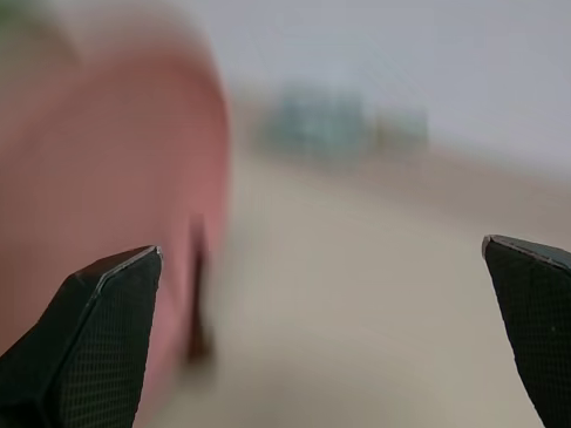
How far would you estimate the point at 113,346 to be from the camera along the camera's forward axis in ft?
0.238

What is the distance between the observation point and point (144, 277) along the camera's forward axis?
0.293 feet

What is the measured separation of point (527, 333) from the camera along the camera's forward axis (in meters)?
0.084

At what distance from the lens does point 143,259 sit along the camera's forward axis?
89 mm

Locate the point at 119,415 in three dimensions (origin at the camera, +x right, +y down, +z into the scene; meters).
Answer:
(-0.027, 0.033, 0.074)

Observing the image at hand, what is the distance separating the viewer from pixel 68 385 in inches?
2.35

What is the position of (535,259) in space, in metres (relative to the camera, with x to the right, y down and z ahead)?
(0.044, 0.008, 0.082)

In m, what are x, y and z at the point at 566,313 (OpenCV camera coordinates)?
(0.044, 0.016, 0.073)

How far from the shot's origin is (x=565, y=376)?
73mm

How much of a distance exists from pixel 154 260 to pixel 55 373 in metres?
0.039

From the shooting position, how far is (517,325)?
0.088 m

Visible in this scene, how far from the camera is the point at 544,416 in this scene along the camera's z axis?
7.9 cm

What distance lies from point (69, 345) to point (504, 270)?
81 millimetres

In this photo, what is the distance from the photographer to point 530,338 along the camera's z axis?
3.29 inches
